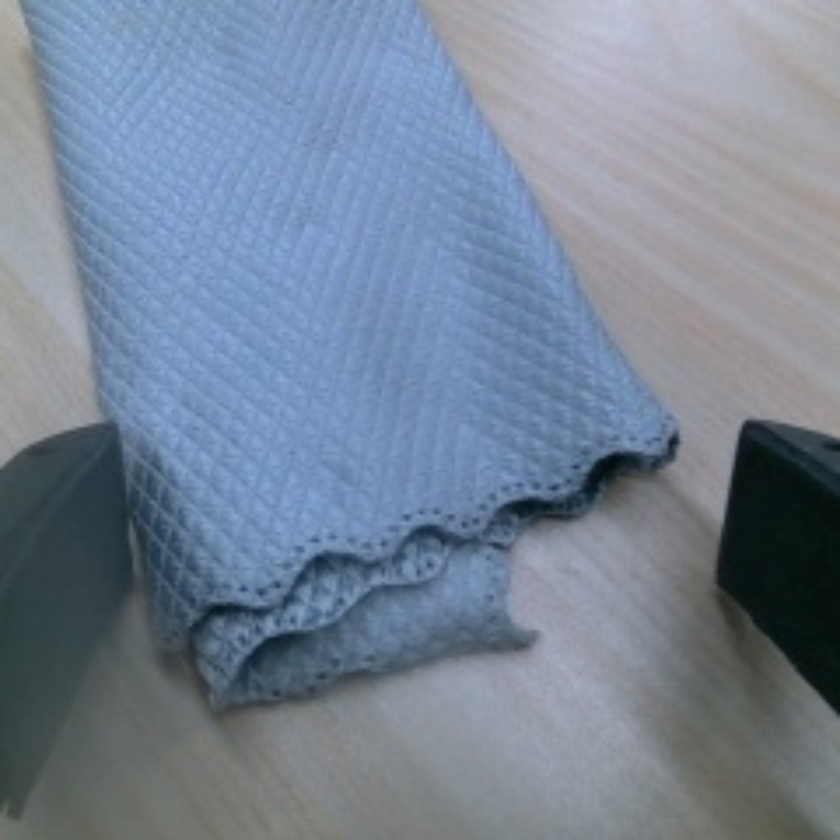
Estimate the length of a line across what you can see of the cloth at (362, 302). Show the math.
Physical size ≈ 7.1 cm
Opposite edges: (96, 364), (560, 257)
Size in pixels = sqrt((560 - 96)^2 + (364 - 257)^2) = 476 px
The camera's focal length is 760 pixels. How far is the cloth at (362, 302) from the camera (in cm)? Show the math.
Depth = focal length * physical size / size in pixels = 760 * 7.1 / 476 = 11.3 cm
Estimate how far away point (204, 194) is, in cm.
12.3
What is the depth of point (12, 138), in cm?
14.4
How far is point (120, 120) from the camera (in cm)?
13.1
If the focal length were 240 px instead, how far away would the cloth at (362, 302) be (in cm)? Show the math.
Depth = focal length * physical size / size in pixels = 240 * 7.1 / 476 = 3.6 cm
